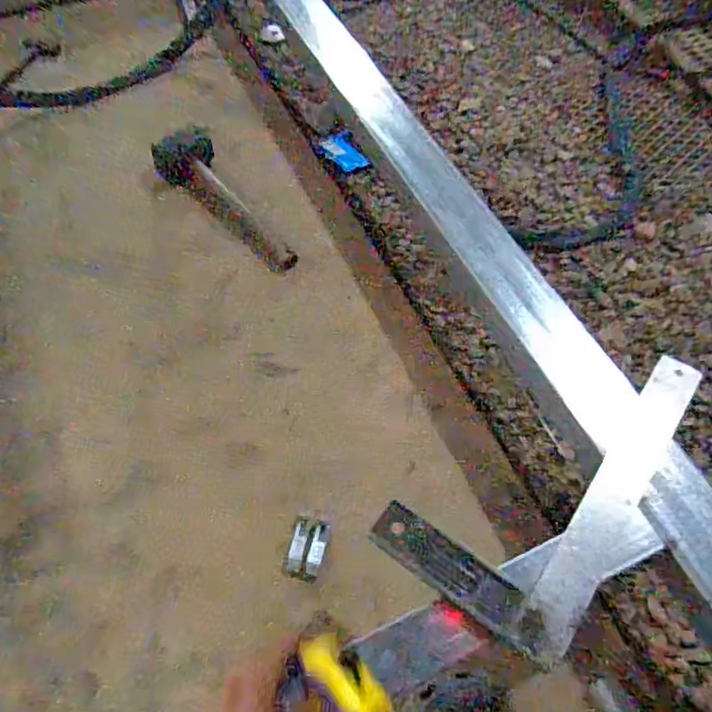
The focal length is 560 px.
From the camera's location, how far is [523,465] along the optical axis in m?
0.746

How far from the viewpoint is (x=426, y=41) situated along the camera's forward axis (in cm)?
118.7

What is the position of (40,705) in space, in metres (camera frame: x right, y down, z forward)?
(-0.312, 0.346, 0.553)

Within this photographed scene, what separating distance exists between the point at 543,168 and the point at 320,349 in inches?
22.07

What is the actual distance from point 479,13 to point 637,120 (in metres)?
0.420

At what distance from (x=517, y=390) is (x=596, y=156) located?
0.515 metres

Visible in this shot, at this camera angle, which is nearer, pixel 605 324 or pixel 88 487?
pixel 88 487

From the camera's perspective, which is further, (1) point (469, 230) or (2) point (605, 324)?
(2) point (605, 324)

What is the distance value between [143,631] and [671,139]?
115.4cm

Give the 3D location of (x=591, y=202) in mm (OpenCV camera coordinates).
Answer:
(406, -265, 966)

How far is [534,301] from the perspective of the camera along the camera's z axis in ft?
2.108

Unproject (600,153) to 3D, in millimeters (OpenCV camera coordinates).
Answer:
(449, -372, 1029)

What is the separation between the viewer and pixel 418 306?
33.90 inches

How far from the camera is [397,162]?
760 mm

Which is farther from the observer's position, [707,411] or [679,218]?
[679,218]

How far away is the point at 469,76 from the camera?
115.5cm

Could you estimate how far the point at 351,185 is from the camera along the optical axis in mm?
979

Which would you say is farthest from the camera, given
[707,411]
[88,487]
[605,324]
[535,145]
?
[535,145]

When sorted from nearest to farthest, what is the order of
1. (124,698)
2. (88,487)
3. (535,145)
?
(124,698), (88,487), (535,145)

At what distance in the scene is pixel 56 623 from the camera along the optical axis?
1.951 feet

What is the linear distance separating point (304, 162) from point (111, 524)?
0.669 meters

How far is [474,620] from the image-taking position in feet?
1.574

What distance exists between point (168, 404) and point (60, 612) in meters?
0.261
